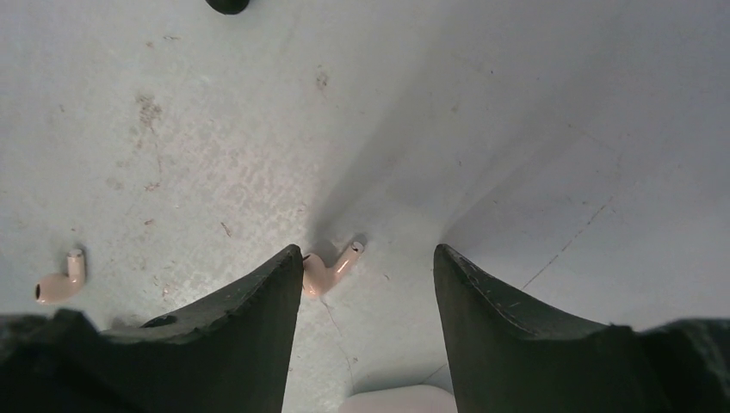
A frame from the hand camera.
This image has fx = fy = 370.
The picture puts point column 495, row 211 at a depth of 5.5 inches.
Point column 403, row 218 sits 5.8 inches from the camera.
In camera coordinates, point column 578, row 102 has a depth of 4.7 inches.
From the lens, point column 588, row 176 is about 5.1 inches away.
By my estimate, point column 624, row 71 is 4.5 inches from the camera.
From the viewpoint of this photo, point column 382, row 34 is 4.7 inches away.
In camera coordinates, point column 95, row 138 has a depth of 6.0 inches.
